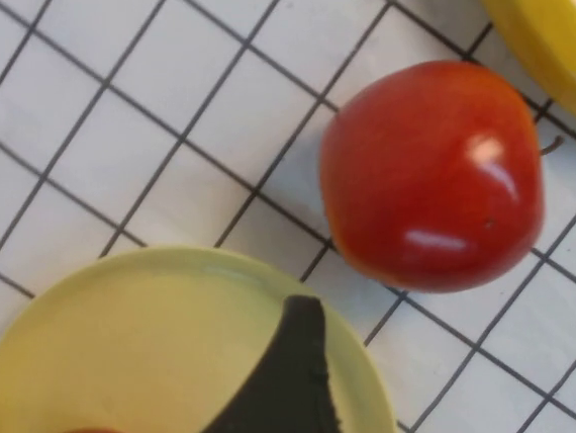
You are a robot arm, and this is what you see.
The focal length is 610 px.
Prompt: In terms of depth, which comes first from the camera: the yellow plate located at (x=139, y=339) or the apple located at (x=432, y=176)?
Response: apple

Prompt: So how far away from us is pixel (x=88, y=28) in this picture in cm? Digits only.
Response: 27.0

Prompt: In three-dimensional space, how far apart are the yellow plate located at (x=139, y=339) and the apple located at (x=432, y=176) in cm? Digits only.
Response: 15.9

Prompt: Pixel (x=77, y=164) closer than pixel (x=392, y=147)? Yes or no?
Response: No

